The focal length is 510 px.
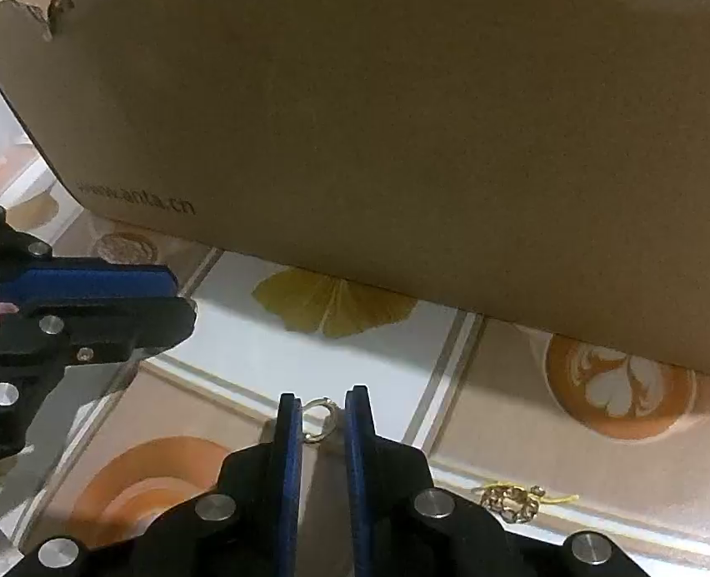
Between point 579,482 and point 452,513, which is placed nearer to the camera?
point 452,513

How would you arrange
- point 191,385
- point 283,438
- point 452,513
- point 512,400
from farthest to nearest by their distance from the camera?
point 191,385
point 512,400
point 283,438
point 452,513

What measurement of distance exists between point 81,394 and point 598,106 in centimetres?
17.0

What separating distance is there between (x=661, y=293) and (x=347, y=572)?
96 millimetres

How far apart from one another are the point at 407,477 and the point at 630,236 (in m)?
0.066

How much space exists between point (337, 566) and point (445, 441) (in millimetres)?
41

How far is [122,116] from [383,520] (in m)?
0.134

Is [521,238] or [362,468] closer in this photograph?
[362,468]

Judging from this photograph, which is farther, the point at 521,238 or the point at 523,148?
the point at 521,238

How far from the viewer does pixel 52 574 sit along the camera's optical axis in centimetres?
5.7

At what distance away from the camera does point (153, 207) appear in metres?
0.182

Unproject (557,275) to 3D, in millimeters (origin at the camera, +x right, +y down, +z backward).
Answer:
(48, -3, -116)

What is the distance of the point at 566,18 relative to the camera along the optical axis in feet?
0.218

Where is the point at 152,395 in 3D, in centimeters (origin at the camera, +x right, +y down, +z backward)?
(-6.3, 3.4, -14.9)

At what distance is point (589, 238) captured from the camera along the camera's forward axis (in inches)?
4.00

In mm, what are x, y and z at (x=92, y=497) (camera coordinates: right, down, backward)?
(-77, 63, -129)

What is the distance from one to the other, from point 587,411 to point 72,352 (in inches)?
5.37

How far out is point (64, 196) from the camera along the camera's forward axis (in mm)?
242

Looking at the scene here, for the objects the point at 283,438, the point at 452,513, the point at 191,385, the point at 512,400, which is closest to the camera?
the point at 452,513

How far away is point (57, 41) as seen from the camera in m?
0.120

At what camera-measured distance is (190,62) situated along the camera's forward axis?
0.358ft

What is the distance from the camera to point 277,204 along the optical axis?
0.474 ft

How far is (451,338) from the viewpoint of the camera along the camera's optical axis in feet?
0.469
